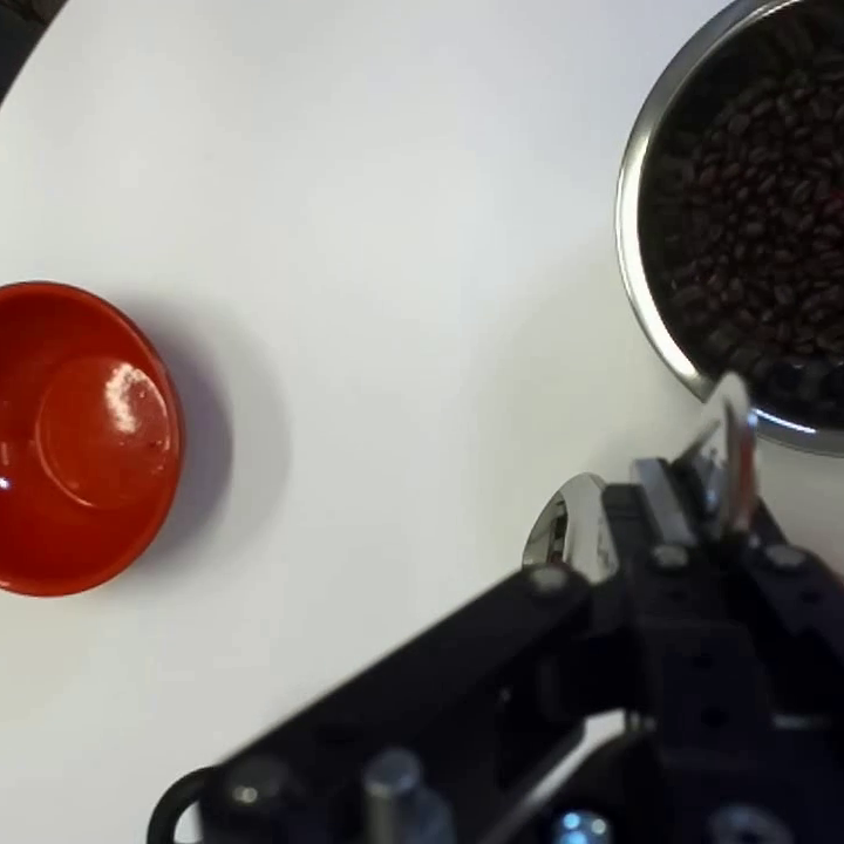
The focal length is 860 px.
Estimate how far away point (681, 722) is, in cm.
8.7
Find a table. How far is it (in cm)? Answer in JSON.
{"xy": [374, 294], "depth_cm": 46.6}
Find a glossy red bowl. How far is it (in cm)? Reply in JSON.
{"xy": [39, 440], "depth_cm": 49.7}
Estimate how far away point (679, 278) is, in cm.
40.3
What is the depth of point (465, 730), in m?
0.099
